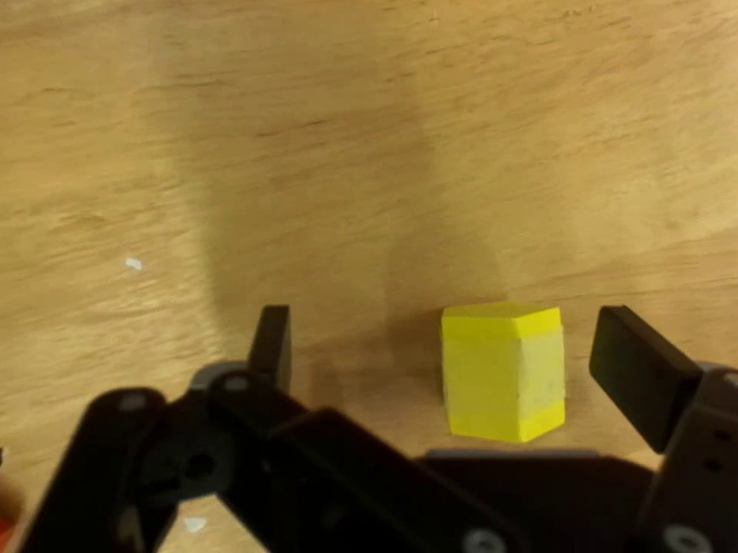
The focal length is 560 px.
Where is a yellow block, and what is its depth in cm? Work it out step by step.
Location: (503, 373)
Opposite edges: (442, 374), (565, 370)
Apparent size = sqrt((565 - 442)**2 + (374 - 370)**2) = 123 px
True size ~ 4.0 cm
Depth = focal length * true size / apparent size = 560 * 4.0 / 123 = 18.2 cm
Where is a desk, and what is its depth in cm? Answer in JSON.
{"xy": [313, 115], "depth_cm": 20.0}
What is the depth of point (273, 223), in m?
0.20
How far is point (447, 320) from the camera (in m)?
0.19
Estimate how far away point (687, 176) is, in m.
0.22
